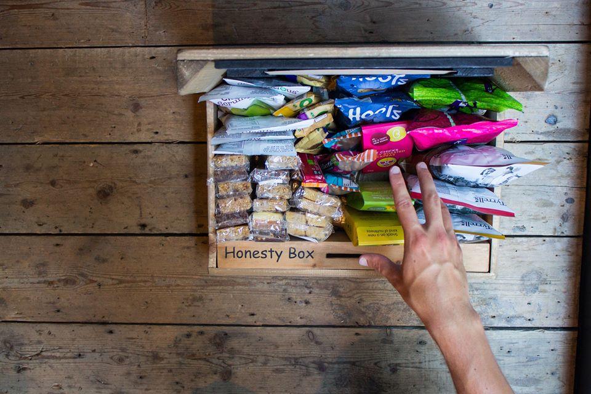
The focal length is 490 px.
Query: point (85, 37) or the blue crisp packet at pixel (373, 82) nearer to camera
Result: blue crisp packet at pixel (373, 82)
Query: Compute the depth of the white crisp packet at pixel (479, 166) in camera coordinates. Report lengths in centimetres. Leave out the unit.
Result: 69
Query: Tell me how far into the scene the green crisp packet at pixel (462, 95) sits, measured from the camera. Report lengths in centimetres. Leave out the unit.
Result: 70
Query: distance from camera to the wooden box at pixel (340, 245)? Report lengths in centimetres. Leave out the unit.
Result: 76
Query: Which is farther away in this picture, the pink crisp packet at pixel (454, 128) or point (25, 280)?
Result: point (25, 280)
Query: Distance between the blue crisp packet at pixel (373, 82) and the white crisp packet at pixel (479, 166) please
Report lengths in centimetres. Leave out the unit.
Result: 19
